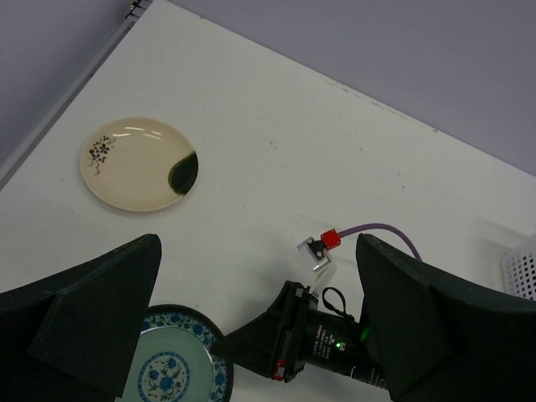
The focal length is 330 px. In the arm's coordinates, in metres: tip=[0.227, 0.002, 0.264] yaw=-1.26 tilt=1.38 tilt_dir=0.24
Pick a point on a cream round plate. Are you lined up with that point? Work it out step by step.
Cream round plate: at (134, 164)
Spot straight below the gripper: (191, 324)
Offset right in the picture ≈ -0.098 m
Offset up in the picture ≈ 0.203 m
Picture right, in the arm's axes = (cos(yaw), sin(yaw)) = (cos(-1.26), sin(-1.26)) = (0.306, -0.952)
Picture up, in the arm's axes = (-sin(yaw), cos(yaw)) = (0.952, 0.306)
Move = offset right * picture right + offset up * picture up = -0.098 * (0.306, -0.952) + 0.203 * (0.952, 0.306) = (0.163, 0.155) m
Target = tip + move = (0.227, 0.002) + (0.163, 0.155) = (0.390, 0.157) m
Distance to move = sqrt(0.163^2 + 0.155^2) = 0.225 m
Lined up (within 0.02 m)? 0.225 >= 0.02, so no
